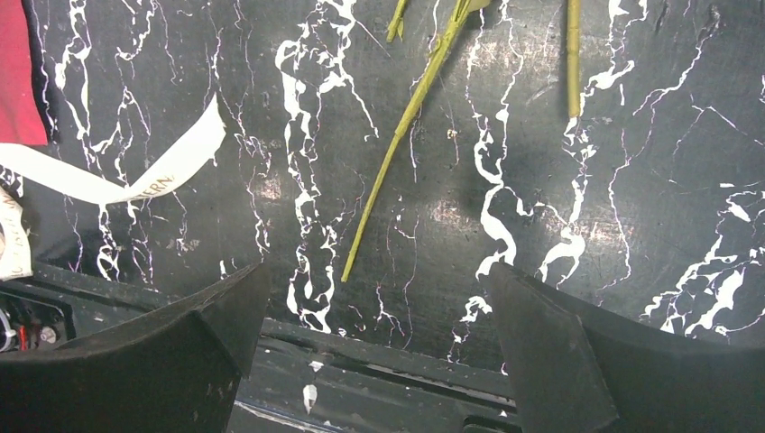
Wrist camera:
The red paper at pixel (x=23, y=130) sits 0.380 m from the gripper's fingertips.
